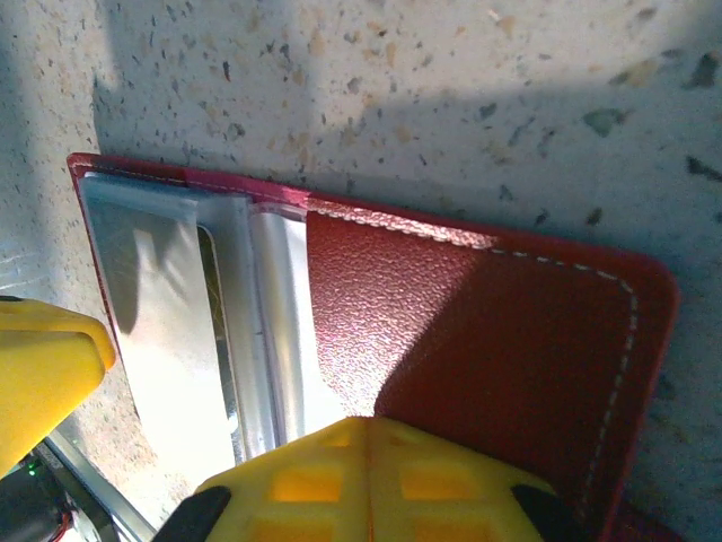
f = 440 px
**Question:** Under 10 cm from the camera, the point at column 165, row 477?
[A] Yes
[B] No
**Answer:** B

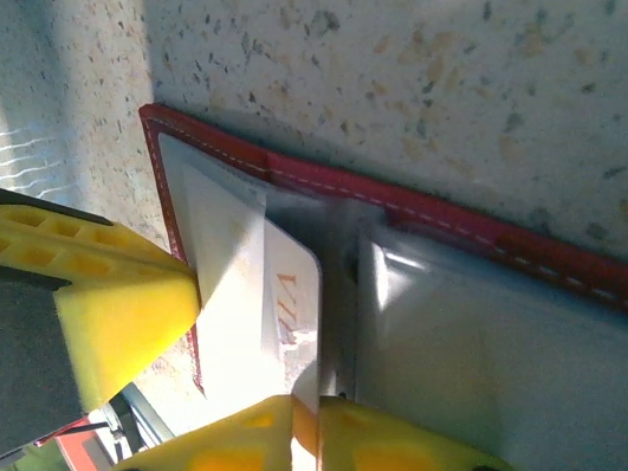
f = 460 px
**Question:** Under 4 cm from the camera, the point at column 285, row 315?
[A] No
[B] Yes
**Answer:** A

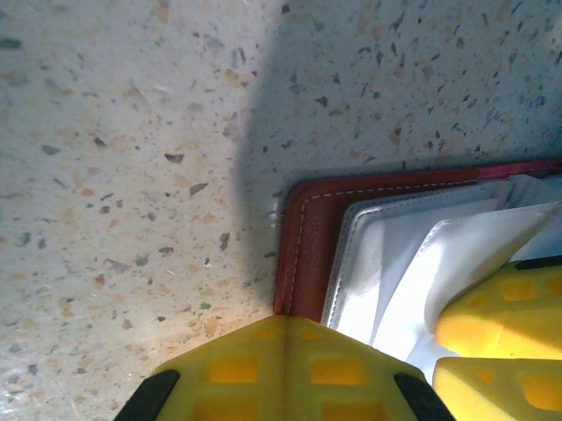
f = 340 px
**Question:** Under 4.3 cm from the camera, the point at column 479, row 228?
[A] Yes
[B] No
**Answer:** B

